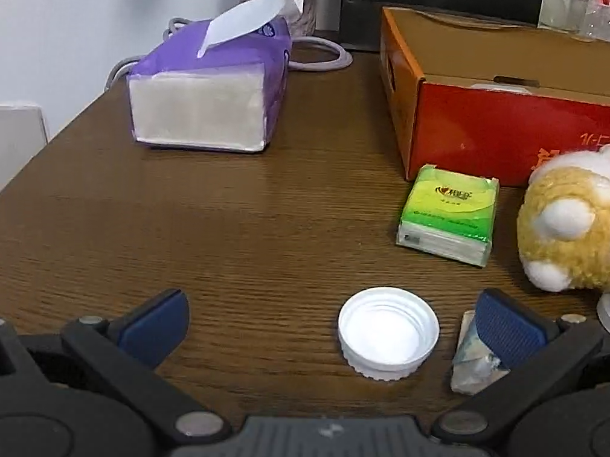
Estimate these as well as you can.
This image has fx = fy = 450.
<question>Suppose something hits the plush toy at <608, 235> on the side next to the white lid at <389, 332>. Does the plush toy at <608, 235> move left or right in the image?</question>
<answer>right</answer>
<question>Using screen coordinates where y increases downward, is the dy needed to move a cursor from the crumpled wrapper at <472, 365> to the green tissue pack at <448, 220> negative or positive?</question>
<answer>negative</answer>
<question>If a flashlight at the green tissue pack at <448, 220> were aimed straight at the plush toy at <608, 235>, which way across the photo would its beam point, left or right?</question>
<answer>right</answer>
